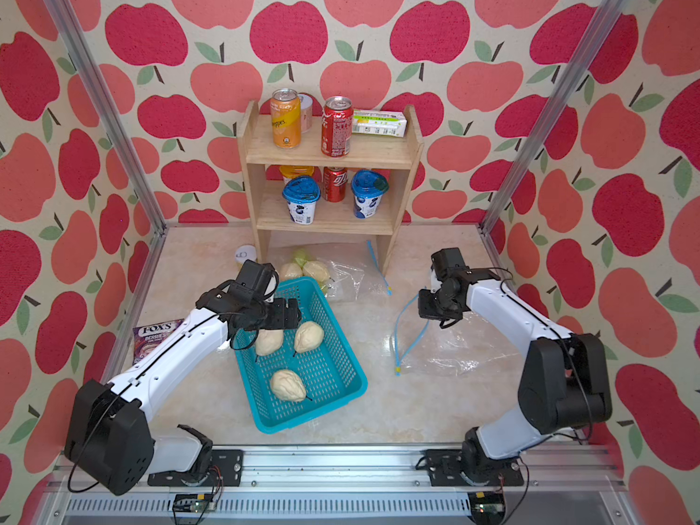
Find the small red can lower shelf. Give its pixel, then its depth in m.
(334, 180), 0.921 m
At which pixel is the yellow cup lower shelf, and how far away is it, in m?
(288, 173), 0.932 m
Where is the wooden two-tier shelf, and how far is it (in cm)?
(336, 219), 95.5 cm
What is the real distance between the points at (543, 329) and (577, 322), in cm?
48.3
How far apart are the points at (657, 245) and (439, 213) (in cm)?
63.5
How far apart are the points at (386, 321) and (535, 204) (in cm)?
56.4
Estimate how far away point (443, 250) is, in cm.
75.4
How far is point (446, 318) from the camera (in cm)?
81.6
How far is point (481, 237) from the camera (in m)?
1.22
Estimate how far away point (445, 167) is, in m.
1.10
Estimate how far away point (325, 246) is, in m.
1.18
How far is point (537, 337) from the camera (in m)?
0.49
